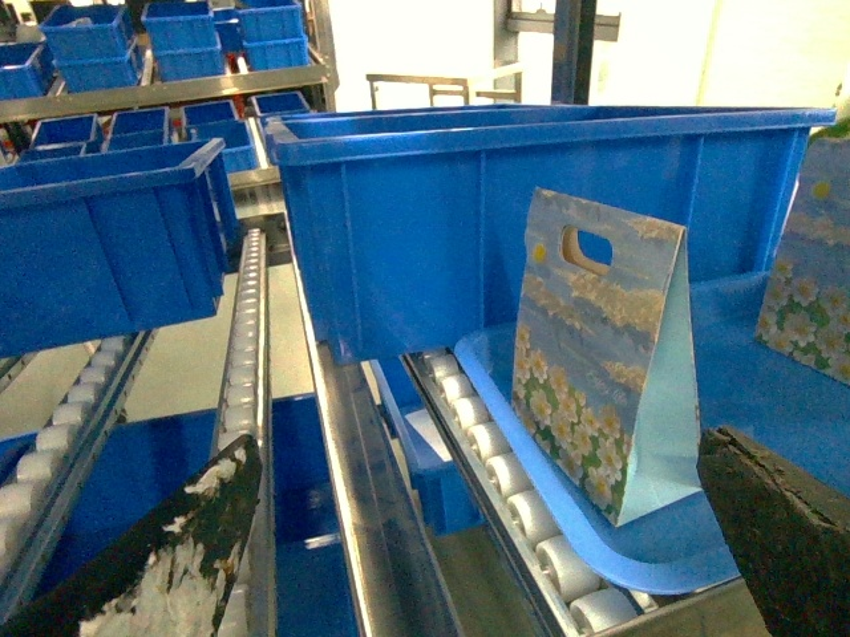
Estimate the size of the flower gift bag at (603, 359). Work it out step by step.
True size ~ 15.8 cm
Edges: (601, 205), (607, 518)
Size in pixels = sqrt((607 - 601)**2 + (518 - 205)**2) = 313 px
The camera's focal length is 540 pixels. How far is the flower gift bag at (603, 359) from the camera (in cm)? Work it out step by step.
Distance from the camera = focal length * true size / size in pixels = 540 * 15.8 / 313 = 27.3 cm
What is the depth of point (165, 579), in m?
0.070
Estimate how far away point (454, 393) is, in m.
0.415
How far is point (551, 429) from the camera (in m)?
0.319
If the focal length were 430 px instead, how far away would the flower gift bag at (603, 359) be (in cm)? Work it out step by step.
Distance from the camera = focal length * true size / size in pixels = 430 * 15.8 / 313 = 21.7 cm
